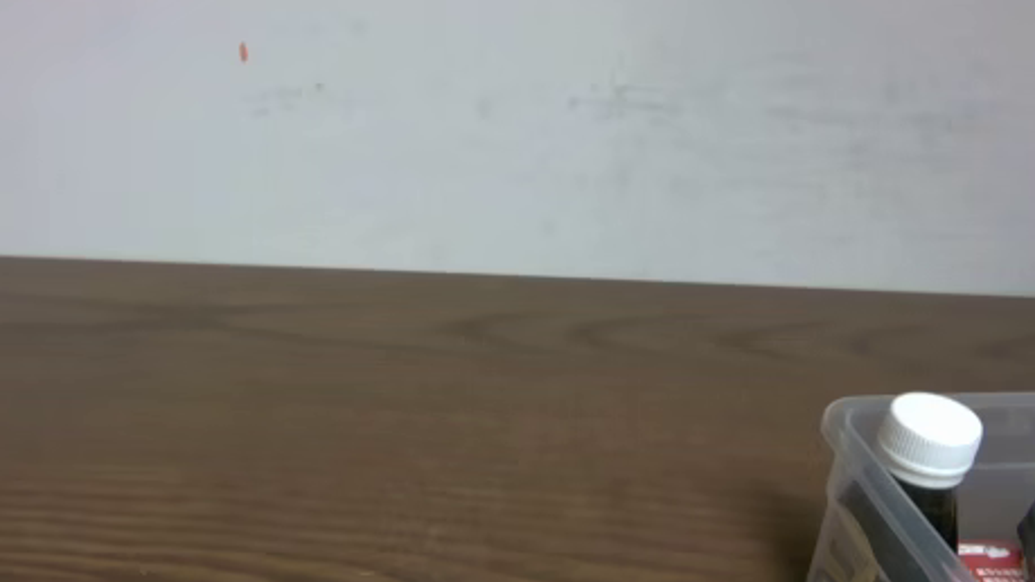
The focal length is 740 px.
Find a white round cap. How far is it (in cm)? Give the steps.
Position in the image: (932, 429)
Edges: (913, 484), (942, 398)
Size in the image = sqrt((942 - 913)**2 + (484 - 398)**2) = 91 px
Real size ~ 3.1 cm
Depth = focal length * real size / size in the image = 740 * 3.1 / 91 = 25.2 cm
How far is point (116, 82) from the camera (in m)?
0.53
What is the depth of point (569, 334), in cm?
53.5
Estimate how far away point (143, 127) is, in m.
0.55
